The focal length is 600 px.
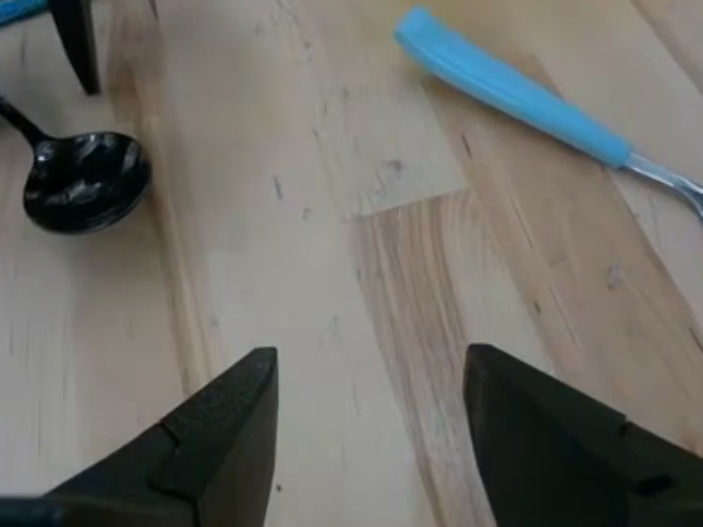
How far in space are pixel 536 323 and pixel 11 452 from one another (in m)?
0.15

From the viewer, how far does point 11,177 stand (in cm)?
20.4

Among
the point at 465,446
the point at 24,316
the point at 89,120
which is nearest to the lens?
the point at 465,446

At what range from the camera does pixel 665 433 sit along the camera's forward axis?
15.7cm

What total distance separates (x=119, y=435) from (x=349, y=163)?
11.0 cm

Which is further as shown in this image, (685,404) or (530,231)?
(530,231)

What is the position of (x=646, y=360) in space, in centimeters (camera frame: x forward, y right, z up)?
(16.6, 8.0, -2.6)

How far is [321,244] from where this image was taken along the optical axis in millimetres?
187

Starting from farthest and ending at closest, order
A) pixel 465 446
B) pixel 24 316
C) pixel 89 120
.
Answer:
pixel 89 120 > pixel 24 316 > pixel 465 446

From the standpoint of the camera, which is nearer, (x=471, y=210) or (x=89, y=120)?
(x=471, y=210)

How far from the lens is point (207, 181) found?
19.9 centimetres

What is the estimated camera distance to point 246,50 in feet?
0.74

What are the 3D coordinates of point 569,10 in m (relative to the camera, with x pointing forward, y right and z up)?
(0.230, 0.082, 0.096)

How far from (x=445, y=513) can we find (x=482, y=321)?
53 mm

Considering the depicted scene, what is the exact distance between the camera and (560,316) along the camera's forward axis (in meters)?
0.17

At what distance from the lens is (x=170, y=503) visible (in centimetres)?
5.5

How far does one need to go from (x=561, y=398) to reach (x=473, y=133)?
0.449 feet

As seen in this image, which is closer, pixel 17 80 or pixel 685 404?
pixel 685 404

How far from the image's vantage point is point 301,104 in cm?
21.3

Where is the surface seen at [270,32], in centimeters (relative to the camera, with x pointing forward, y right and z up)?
(23.1, -3.2, 9.0)

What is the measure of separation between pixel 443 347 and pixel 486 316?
0.02 metres

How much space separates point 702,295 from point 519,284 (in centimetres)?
5.1

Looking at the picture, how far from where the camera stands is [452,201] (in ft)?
0.63
